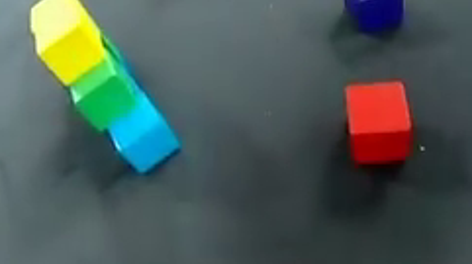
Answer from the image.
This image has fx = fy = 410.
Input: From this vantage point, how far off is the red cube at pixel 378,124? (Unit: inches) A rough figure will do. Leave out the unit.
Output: 8
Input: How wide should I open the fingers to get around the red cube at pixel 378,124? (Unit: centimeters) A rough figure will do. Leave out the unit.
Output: 3
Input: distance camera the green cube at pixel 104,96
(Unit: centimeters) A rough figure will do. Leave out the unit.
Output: 21
